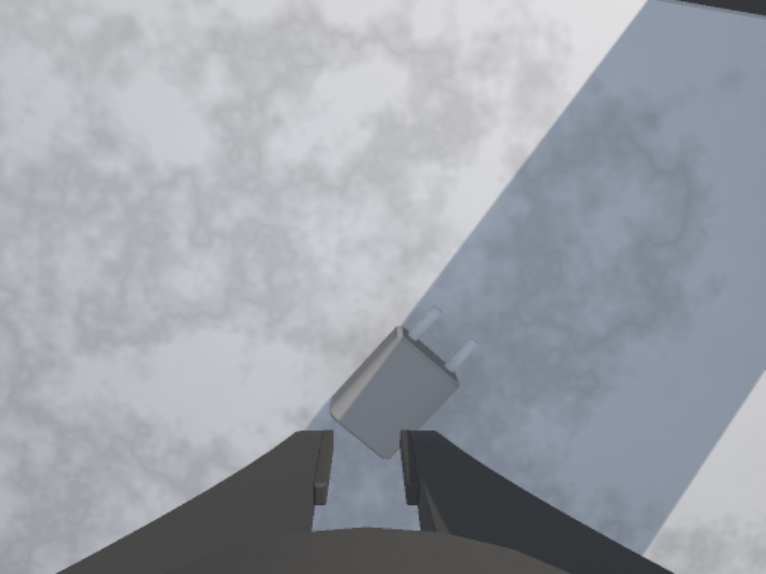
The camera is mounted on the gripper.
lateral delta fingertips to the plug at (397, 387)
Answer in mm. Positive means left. -11
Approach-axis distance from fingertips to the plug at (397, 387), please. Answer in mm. 74
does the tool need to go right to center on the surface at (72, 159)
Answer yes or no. no
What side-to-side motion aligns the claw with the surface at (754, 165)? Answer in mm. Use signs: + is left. -147
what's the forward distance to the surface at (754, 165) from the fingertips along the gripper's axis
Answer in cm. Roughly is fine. 9
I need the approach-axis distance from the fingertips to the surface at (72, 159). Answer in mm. 96
